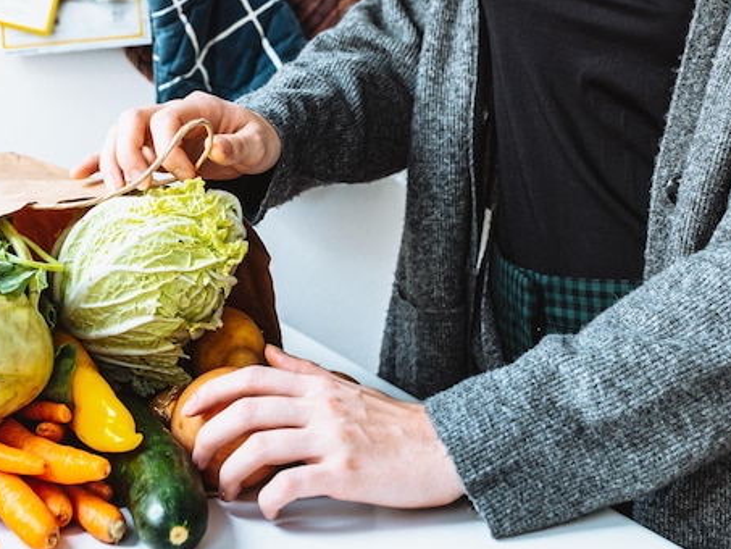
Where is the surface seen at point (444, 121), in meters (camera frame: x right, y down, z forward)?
(0.09, -0.18, 1.20)

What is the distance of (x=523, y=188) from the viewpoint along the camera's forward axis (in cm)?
116

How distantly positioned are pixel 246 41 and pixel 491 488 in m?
0.95

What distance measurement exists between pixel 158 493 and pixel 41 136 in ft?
3.30

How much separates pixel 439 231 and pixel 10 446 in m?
0.61

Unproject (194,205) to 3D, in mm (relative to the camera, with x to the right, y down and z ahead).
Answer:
(-142, -57, 861)

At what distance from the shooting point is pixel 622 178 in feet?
3.48

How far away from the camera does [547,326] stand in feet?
3.70

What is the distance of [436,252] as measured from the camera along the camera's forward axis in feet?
4.03

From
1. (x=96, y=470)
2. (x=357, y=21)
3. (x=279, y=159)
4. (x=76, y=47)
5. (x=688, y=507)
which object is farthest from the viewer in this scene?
(x=76, y=47)

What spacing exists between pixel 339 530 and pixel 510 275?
0.48 metres

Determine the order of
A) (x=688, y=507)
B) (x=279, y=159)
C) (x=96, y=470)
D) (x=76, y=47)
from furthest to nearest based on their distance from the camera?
(x=76, y=47) → (x=279, y=159) → (x=688, y=507) → (x=96, y=470)

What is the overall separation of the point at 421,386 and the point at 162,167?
0.50 metres

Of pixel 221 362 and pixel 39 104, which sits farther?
pixel 39 104

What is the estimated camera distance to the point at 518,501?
777 mm

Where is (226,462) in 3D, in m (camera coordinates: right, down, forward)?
(-0.11, 0.14, 0.78)

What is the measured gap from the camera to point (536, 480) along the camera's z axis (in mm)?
777

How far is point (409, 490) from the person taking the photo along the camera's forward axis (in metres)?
0.78

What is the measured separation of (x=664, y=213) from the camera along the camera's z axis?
0.96 meters

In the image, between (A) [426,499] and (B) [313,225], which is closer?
(A) [426,499]

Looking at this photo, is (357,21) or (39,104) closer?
(357,21)

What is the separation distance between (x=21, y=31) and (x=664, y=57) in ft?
3.11

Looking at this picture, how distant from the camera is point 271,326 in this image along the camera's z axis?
987 mm
